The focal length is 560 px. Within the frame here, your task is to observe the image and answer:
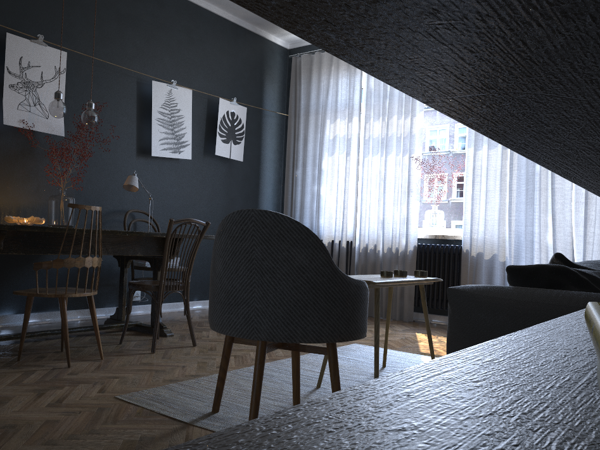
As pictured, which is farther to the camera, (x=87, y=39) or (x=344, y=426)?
(x=87, y=39)

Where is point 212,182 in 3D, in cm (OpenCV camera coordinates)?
(-88, -43, 565)

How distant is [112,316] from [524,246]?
3.39 m

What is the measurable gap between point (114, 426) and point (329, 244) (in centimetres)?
405

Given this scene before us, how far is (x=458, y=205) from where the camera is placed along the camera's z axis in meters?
5.49

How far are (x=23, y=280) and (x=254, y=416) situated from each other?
2.89 meters

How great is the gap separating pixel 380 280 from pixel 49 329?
2.60 meters

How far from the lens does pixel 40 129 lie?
408 centimetres

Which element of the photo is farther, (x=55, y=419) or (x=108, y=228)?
(x=108, y=228)

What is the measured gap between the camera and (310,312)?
1935 mm

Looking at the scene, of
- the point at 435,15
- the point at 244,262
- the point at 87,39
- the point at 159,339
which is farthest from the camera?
the point at 87,39

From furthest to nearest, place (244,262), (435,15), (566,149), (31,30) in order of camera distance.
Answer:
(31,30)
(244,262)
(566,149)
(435,15)

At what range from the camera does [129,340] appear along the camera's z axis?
3.71 meters

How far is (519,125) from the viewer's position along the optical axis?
1.60 ft

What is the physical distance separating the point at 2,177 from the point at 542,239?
4.15 meters

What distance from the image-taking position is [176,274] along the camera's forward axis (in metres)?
5.29

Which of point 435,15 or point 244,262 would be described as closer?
point 435,15

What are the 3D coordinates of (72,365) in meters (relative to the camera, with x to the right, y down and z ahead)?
(-1.20, 0.74, 2.92)

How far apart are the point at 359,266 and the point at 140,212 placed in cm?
218

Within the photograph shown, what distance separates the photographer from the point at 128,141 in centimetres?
484

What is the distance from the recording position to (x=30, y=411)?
215 cm

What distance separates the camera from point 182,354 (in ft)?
10.9

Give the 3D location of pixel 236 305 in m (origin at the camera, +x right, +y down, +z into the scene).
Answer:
(-0.23, 0.29, 1.99)
